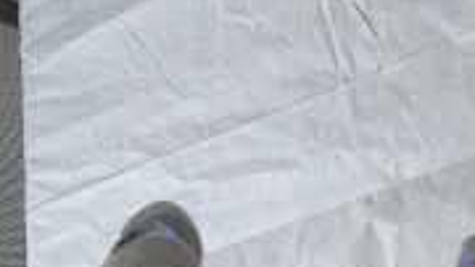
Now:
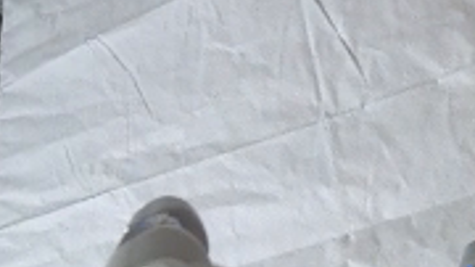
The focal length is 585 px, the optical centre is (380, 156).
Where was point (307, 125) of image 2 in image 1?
[326, 91]
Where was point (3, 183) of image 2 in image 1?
[35, 164]
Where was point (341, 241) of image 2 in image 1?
[365, 201]
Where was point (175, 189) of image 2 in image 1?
[201, 161]
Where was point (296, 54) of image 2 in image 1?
[312, 22]
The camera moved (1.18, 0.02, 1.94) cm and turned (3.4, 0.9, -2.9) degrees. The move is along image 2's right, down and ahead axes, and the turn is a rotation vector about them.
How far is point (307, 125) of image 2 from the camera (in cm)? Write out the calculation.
Same point in image 1: (326, 91)
Lens distortion: small, but non-square pixels can throw off triangulation
Estimated depth ≈ 63.5 cm
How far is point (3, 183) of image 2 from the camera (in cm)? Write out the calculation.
Same point in image 1: (35, 164)
Lens distortion: small
With the camera's turn undone = (35, 164) rotated by (-3.4, -0.9, 2.9) degrees = (21, 181)
Disparity in x = 21 - 3 = 18 px
Pixels from centre = 21 - 380 = -359 px
Depth = (focal length · move right - pixels from centre · move ahead) / disparity = (585 · 1.18 - (-359) · 1.94) / 18 = (690.3 - (-696.46)) / 18 = 1386.76 / 18 = 77.0 cm
